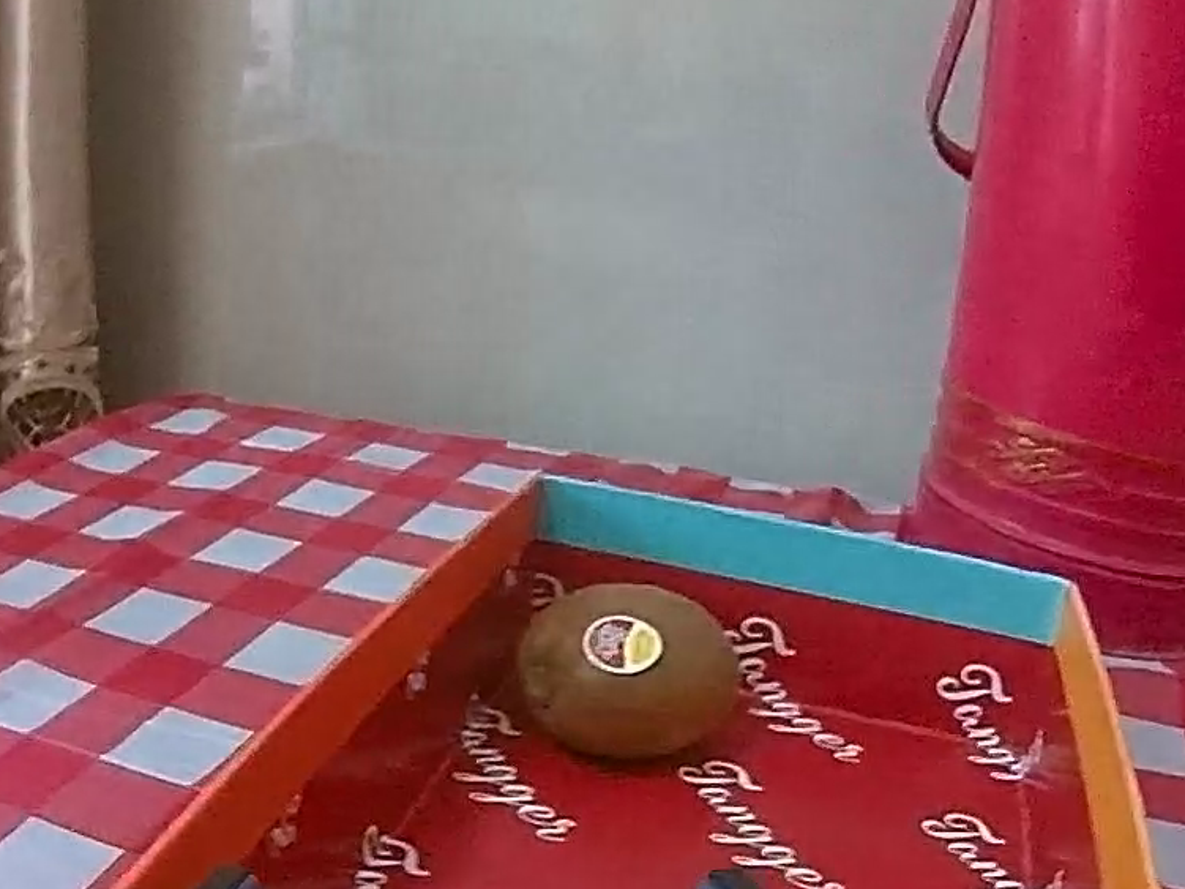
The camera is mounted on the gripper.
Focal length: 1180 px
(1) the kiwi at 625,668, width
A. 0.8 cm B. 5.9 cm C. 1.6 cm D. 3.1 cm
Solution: B. 5.9 cm
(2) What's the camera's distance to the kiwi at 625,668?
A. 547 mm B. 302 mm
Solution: B. 302 mm
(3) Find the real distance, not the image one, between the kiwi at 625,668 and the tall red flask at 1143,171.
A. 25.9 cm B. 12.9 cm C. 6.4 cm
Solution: A. 25.9 cm
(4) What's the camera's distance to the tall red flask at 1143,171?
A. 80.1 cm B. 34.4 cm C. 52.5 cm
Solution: B. 34.4 cm
